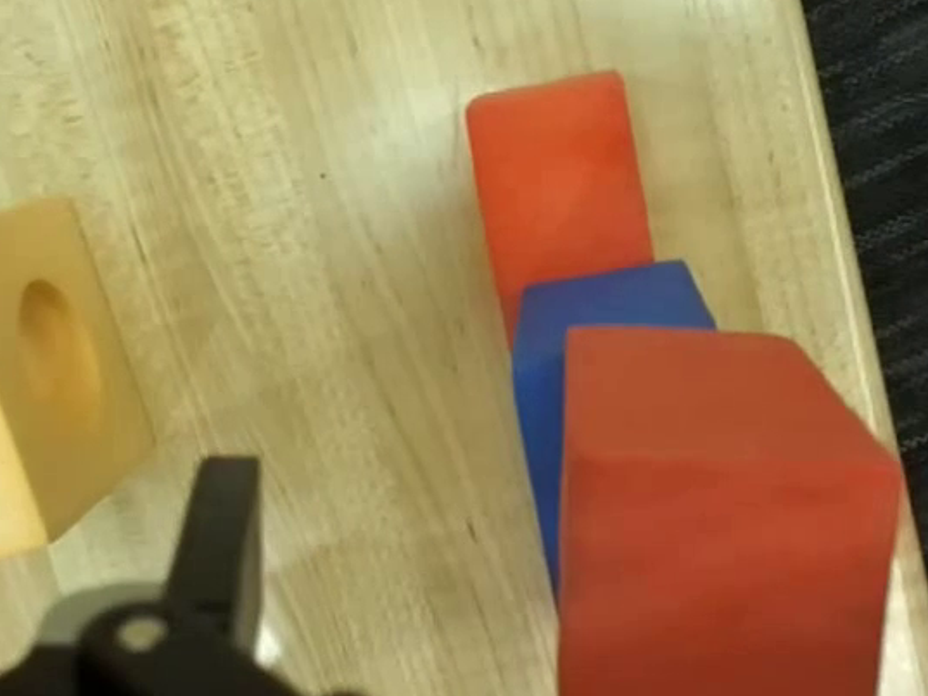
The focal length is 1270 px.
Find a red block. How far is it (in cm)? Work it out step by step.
Pixel: (731, 482)
Edges: (561, 535), (893, 549)
Size in the image = √((893 − 561)² + (549 − 535)²) = 332 px
Actual size ≈ 3.8 cm
Distance = focal length × actual size ÷ size in the image = 1270 × 3.8 ÷ 332 = 14.5 cm
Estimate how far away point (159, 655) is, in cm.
10.9
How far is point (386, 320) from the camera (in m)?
0.339
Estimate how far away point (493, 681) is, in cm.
36.4
